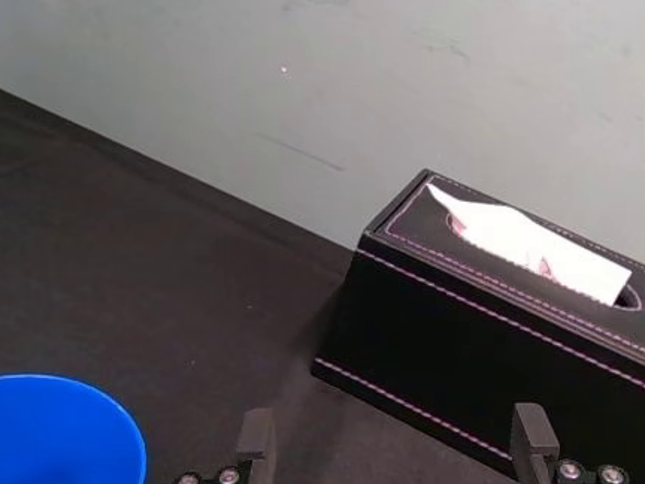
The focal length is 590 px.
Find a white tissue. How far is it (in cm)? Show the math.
Location: (502, 232)
Endpoints: (442, 205), (624, 284)
Size in the image = sqrt((624 - 442)^2 + (284 - 205)^2) = 198 px
Actual size: about 10.5 cm
Distance from the camera = focal length * actual size / size in the image = 590 * 10.5 / 198 = 31.3 cm
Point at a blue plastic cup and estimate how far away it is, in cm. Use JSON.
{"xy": [11, 478], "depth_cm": 18.2}
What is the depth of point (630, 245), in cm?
65.0
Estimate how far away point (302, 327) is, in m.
0.365
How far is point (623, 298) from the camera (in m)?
0.326
